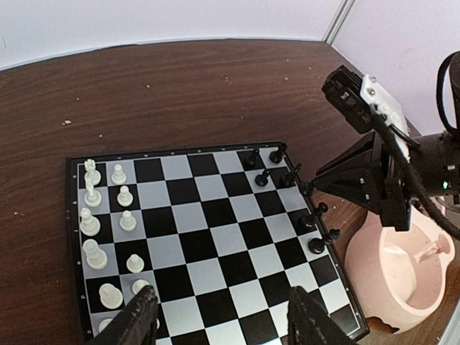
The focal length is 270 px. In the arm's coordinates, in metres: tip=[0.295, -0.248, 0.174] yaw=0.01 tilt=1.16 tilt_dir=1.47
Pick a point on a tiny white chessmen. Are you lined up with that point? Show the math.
Tiny white chessmen: pixel (112, 298)
Spot straight below the gripper: (181, 329)
Gap right in the image ≈ -0.062 m
Gap up in the image ≈ 0.019 m
Image right, in the arm's axes = (cos(yaw), sin(yaw)) = (cos(0.01), sin(0.01)) = (1.000, 0.010)
Image up, in the arm's axes = (-sin(yaw), cos(yaw)) = (-0.010, 1.000)
Move = gap right × image right + gap up × image up = -0.062 × (1.000, 0.010) + 0.019 × (-0.010, 1.000) = (-0.062, 0.018) m
Target = tip + move = (0.295, -0.248) + (-0.062, 0.018) = (0.233, -0.230) m
Distance to move = √((-0.062)² + 0.018²) = 0.065 m
Lined up (within 0.02 m)? 0.065 ≥ 0.02, so no
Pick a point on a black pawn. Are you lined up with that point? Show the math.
Black pawn: pixel (260, 179)
Spot straight below the gripper: (181, 329)
Gap right in the image ≈ 0.079 m
Gap up in the image ≈ 0.170 m
Image right, in the arm's axes = (cos(yaw), sin(yaw)) = (cos(0.01), sin(0.01)) = (1.000, 0.010)
Image up, in the arm's axes = (-sin(yaw), cos(yaw)) = (-0.010, 1.000)
Move = gap right × image right + gap up × image up = 0.079 × (1.000, 0.010) + 0.170 × (-0.010, 1.000) = (0.077, 0.171) m
Target = tip + move = (0.295, -0.248) + (0.077, 0.171) = (0.372, -0.077) m
Distance to move = √(0.077² + 0.171²) = 0.188 m
Lined up (within 0.02 m)? 0.188 ≥ 0.02, so no
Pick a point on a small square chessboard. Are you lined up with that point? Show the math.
Small square chessboard: pixel (219, 240)
Spot straight below the gripper: (181, 329)
Gap right in the image ≈ 0.032 m
Gap up in the image ≈ 0.091 m
Image right, in the arm's axes = (cos(yaw), sin(yaw)) = (cos(0.01), sin(0.01)) = (1.000, 0.010)
Image up, in the arm's axes = (-sin(yaw), cos(yaw)) = (-0.010, 1.000)
Move = gap right × image right + gap up × image up = 0.032 × (1.000, 0.010) + 0.091 × (-0.010, 1.000) = (0.031, 0.091) m
Target = tip + move = (0.295, -0.248) + (0.031, 0.091) = (0.326, -0.157) m
Distance to move = √(0.031² + 0.091²) = 0.096 m
Lined up (within 0.02 m)? 0.096 ≥ 0.02, so no
